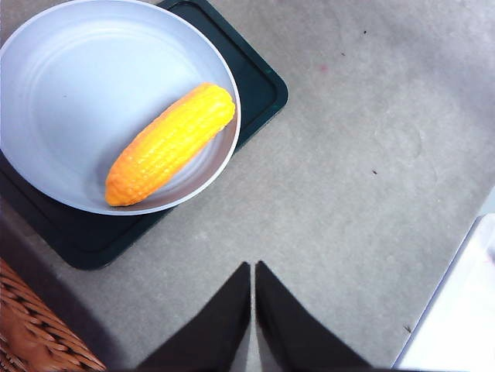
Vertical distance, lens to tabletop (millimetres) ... 319
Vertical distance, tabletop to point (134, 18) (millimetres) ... 29
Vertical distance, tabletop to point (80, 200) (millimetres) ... 24
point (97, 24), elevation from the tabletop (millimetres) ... 24
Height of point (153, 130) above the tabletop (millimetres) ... 44
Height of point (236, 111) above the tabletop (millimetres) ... 39
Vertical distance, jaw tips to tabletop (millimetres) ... 198
